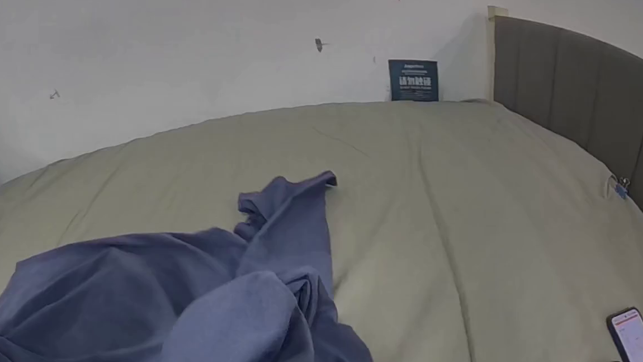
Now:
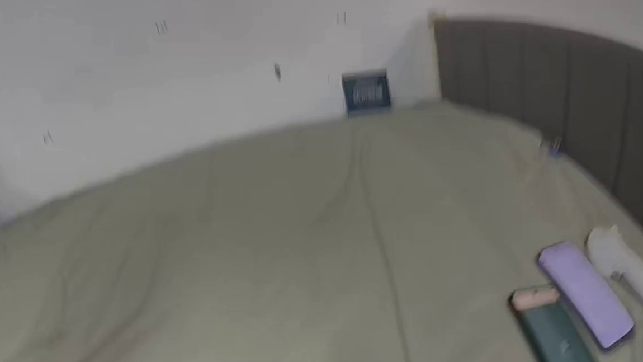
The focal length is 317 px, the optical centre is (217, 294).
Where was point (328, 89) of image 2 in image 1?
[373, 72]
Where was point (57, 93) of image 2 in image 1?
[69, 47]
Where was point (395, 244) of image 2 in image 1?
[470, 281]
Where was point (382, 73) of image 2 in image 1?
[432, 63]
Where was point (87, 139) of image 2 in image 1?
[99, 100]
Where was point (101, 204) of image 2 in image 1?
[108, 174]
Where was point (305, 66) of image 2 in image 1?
[350, 43]
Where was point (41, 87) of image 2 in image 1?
[53, 40]
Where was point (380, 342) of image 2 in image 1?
out of view
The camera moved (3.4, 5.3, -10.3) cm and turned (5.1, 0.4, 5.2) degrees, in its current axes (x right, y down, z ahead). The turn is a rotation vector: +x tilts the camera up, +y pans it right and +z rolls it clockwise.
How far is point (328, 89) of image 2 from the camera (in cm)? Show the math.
Match in image 1: (373, 72)
Lens distortion: too large to triangulate
Depth by eye ≈ 94.8 cm
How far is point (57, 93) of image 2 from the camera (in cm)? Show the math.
Match in image 1: (69, 47)
Lens distortion: too large to triangulate
Depth by eye ≈ 101.3 cm
